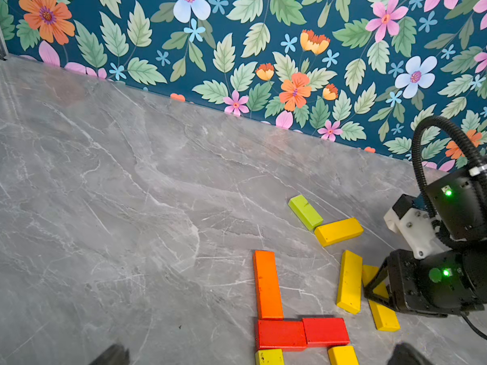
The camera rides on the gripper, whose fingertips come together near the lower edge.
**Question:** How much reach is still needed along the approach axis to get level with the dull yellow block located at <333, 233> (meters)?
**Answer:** 0.318 m

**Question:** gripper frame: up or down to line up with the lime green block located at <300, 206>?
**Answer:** down

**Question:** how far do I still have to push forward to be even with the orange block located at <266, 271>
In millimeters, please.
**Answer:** 225 mm

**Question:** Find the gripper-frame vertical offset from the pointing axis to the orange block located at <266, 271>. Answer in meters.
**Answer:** 0.154 m down

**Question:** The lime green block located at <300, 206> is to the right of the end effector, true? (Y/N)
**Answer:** Y

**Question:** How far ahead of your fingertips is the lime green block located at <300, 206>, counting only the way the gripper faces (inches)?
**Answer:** 13.9 in

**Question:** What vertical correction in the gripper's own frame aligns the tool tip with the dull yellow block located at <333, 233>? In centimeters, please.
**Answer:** 15.7 cm down

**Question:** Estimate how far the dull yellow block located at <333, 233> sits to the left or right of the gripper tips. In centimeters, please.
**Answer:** 11.3 cm to the right

